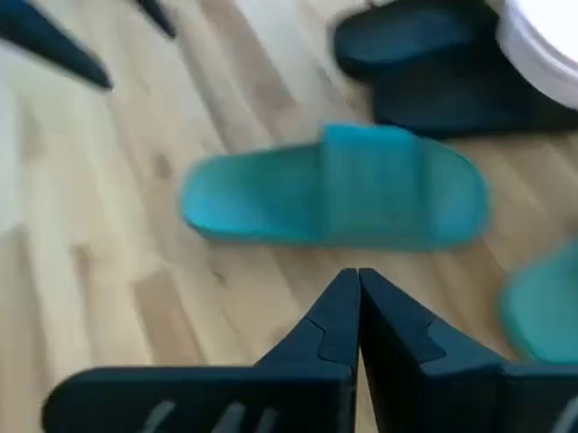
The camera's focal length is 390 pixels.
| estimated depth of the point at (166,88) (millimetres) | 452 |
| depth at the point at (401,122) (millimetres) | 344 |
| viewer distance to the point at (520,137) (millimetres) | 332 |
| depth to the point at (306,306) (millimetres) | 324 |
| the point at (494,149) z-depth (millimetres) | 333 |
